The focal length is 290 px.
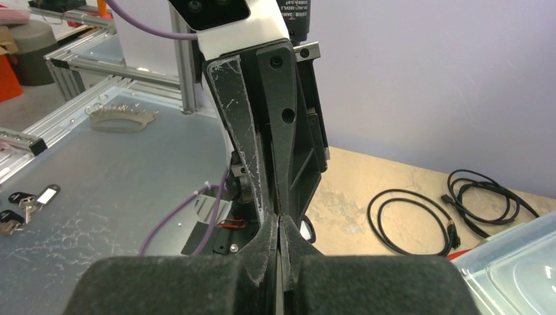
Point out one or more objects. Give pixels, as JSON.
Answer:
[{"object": "coiled black cables", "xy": [371, 220]}]

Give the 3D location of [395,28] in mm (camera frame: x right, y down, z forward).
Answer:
(219, -259, 551)

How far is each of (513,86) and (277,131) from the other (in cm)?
62.2

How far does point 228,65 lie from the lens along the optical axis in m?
0.17

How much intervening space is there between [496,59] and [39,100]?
8.626 feet

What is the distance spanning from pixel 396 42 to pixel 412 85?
0.10 m

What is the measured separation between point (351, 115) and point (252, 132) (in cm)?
54.9

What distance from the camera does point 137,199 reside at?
1.751 ft

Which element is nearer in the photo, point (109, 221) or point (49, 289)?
point (49, 289)

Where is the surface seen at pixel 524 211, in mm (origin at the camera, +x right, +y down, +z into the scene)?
(535, 111, 623)

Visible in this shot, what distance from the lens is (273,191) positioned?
0.17m

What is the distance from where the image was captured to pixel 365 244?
524mm

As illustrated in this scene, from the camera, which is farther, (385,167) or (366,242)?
(385,167)

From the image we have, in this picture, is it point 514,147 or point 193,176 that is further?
point 514,147

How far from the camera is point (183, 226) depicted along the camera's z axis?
0.50 meters

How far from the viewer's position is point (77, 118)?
2.228 feet

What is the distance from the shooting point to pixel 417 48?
563 mm

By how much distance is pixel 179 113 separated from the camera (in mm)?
742
